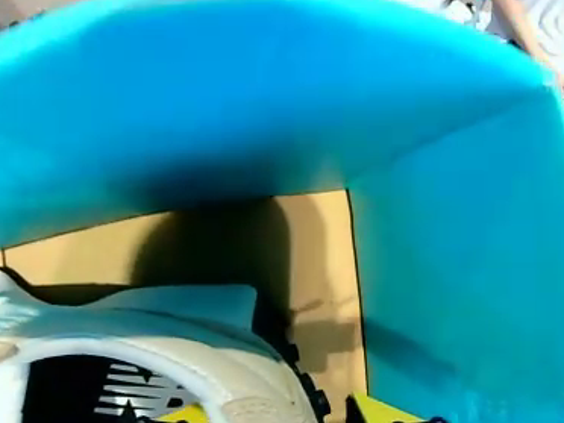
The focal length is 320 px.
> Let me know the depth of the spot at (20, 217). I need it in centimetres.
9.8 centimetres.
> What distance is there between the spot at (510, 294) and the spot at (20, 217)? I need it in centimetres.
17.6 centimetres.
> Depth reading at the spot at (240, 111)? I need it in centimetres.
7.1 centimetres.
